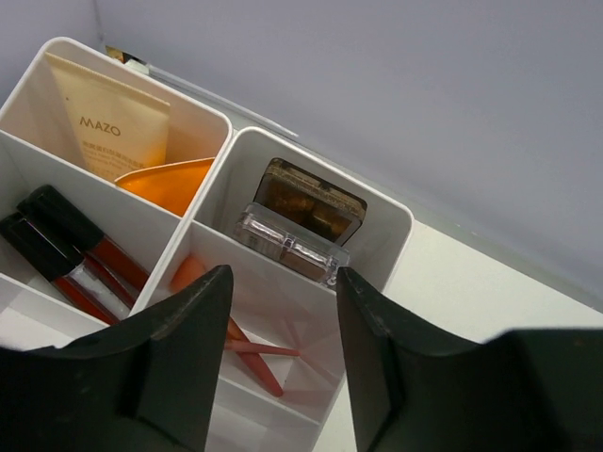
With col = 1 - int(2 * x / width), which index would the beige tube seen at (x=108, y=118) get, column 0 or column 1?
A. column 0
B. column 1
B. column 1
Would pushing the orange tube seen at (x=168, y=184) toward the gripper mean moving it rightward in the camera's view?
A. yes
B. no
A. yes
